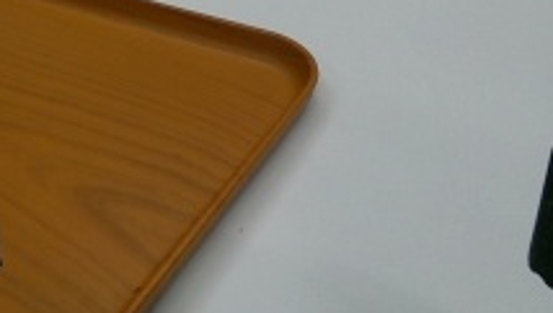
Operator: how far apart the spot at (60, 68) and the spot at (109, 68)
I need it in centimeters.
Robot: My estimate is 2.2 cm.
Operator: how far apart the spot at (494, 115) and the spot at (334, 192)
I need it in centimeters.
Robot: My estimate is 8.7 cm.
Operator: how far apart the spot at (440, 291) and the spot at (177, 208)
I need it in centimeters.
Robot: My estimate is 8.4 cm.
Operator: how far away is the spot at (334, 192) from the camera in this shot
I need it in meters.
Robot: Approximately 0.200 m.
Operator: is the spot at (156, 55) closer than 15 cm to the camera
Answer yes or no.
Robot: no
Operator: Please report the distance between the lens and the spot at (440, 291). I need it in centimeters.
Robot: It's about 17.2 cm away.
